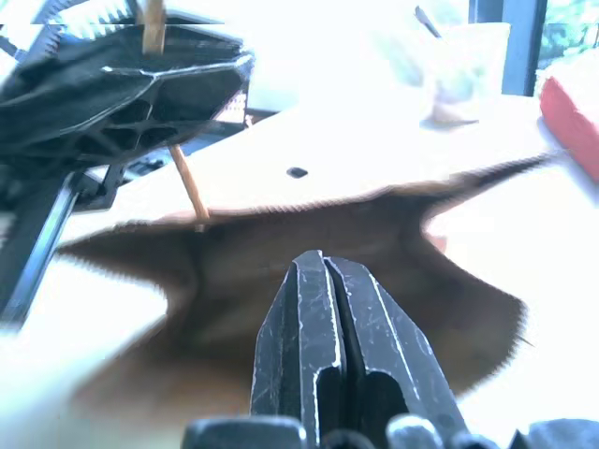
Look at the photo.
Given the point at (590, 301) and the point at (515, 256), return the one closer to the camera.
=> The point at (590, 301)
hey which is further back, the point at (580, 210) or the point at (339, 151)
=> The point at (339, 151)
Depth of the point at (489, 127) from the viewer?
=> Approximately 44.1 cm
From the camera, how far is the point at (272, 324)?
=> Approximately 6.9 cm
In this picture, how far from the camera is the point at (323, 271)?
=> Approximately 7.7 cm
